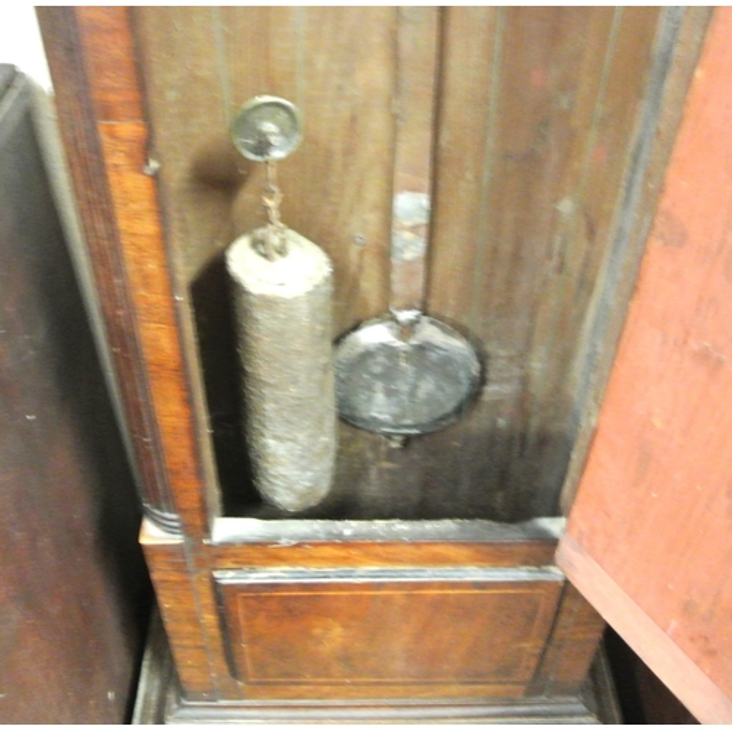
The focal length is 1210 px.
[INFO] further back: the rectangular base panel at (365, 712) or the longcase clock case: the rectangular base panel
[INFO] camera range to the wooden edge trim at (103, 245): 1.06 m
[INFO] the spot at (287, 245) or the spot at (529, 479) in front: the spot at (287, 245)
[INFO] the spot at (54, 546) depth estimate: 1.28 m
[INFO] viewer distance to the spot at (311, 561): 1.31 m
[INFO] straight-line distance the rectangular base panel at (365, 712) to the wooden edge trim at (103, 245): 0.73 m
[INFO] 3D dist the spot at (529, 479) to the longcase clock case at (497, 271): 0.30 m
